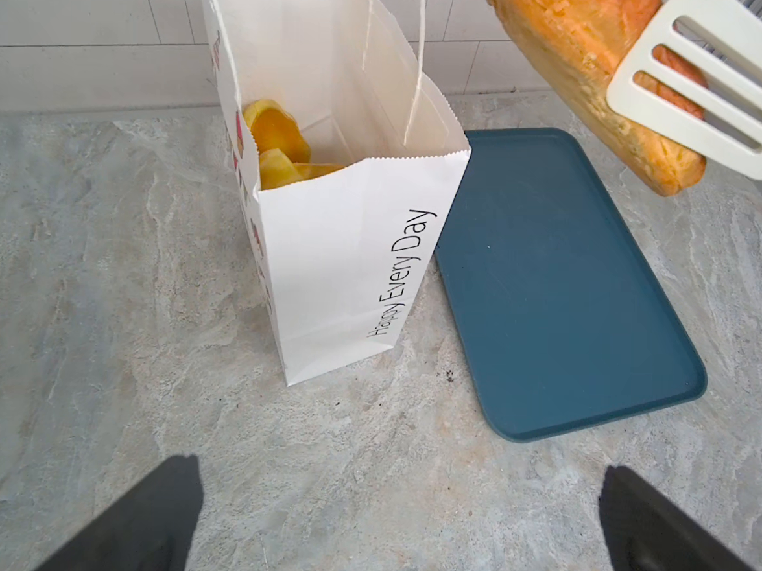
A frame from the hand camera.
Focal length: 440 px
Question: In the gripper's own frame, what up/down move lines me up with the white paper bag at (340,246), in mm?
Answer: 37 mm down

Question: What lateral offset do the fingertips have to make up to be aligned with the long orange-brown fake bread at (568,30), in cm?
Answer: 7.1 cm right

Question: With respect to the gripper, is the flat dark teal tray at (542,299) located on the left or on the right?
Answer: right

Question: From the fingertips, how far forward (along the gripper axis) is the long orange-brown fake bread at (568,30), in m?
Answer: 0.132 m

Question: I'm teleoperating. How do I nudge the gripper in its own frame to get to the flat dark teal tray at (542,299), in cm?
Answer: 16.6 cm right, 21.0 cm down, 35.1 cm forward

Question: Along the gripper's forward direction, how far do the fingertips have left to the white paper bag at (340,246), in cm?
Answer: 16.2 cm

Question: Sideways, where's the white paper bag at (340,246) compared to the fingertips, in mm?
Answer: 34 mm left

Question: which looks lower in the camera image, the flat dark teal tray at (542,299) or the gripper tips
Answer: the gripper tips

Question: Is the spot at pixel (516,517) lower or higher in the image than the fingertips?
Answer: lower

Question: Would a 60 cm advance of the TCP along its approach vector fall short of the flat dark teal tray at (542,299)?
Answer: no

